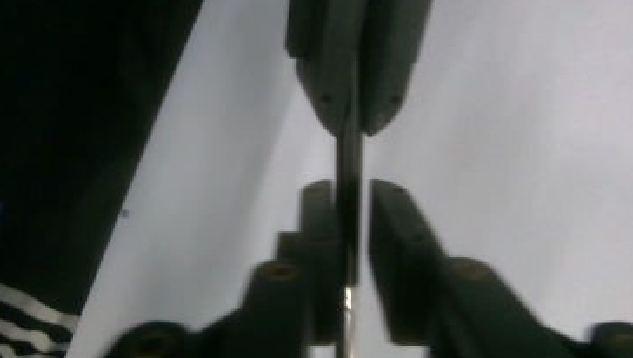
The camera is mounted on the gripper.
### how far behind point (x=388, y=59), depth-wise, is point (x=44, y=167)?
9.5 cm

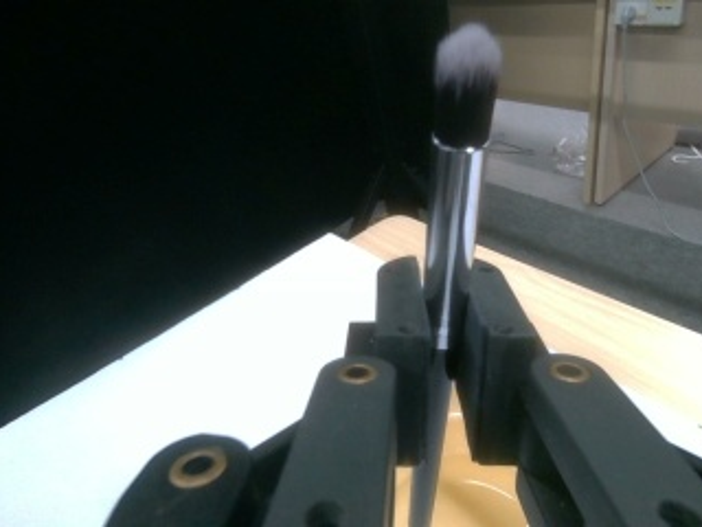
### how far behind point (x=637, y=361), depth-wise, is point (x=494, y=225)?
162.2 cm

